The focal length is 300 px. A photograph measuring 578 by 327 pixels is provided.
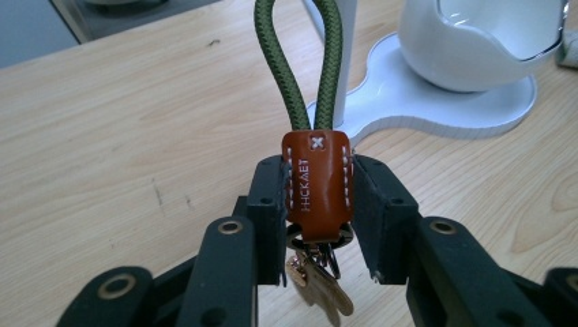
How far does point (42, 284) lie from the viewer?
0.21 m

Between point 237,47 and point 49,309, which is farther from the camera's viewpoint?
point 237,47

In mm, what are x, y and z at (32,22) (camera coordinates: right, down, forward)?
(-1035, -569, 1184)

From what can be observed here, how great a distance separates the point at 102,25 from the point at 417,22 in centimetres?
211.1

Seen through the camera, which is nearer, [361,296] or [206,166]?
[361,296]

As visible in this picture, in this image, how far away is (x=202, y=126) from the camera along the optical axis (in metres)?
0.30

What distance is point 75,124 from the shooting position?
30.5 centimetres

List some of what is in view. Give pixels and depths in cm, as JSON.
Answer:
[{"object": "key fob", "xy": [316, 185], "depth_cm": 9.5}]

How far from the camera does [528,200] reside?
0.23 metres

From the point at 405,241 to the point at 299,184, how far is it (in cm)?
3.5

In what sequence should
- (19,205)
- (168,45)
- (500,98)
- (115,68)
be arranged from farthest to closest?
(168,45), (115,68), (500,98), (19,205)

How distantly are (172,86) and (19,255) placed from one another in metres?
0.21

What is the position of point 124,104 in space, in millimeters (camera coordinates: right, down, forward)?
(-179, -65, 320)

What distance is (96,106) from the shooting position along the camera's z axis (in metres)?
0.32

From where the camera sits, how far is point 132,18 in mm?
1831

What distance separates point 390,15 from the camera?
0.41 metres

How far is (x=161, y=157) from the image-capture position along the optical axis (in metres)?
0.28
